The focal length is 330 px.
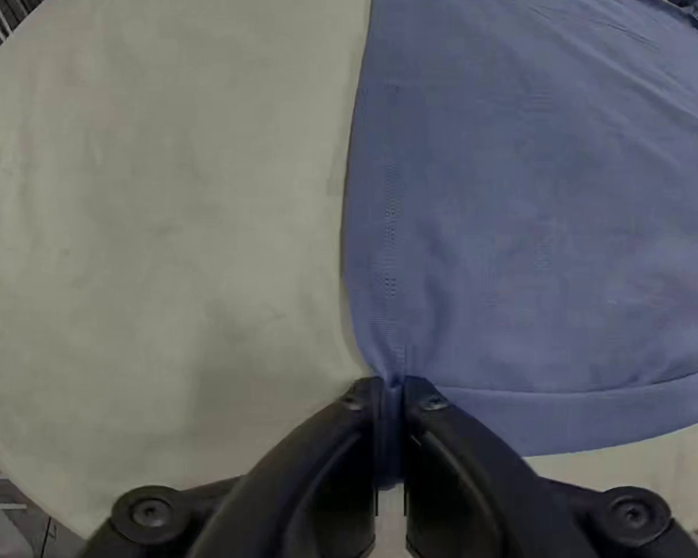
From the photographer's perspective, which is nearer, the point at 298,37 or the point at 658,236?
the point at 658,236

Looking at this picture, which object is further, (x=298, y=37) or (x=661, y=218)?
(x=298, y=37)

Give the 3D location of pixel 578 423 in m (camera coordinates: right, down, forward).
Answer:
(0.112, 0.078, 0.130)

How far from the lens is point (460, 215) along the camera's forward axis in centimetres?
14.0

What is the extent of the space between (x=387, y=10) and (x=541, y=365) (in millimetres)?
250

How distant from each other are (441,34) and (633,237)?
181mm

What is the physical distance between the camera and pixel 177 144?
16.0 cm

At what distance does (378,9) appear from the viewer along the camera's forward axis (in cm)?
18.3

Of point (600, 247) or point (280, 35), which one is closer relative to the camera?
point (600, 247)

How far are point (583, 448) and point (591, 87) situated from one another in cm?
21.2

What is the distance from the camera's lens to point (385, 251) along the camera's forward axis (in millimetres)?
141

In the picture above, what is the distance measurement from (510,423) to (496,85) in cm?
17.7

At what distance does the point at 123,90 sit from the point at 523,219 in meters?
0.274

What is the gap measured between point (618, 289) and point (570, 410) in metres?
0.067

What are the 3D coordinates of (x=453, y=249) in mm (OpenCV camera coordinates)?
(46, -12, 139)

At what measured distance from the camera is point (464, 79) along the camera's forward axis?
148 millimetres

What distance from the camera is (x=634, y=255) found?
0.131 m

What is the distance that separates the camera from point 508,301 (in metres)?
0.136

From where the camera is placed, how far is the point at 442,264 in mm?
139

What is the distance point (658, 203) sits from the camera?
0.430 feet

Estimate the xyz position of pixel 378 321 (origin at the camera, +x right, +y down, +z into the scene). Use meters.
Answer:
(0.012, 0.018, 0.138)
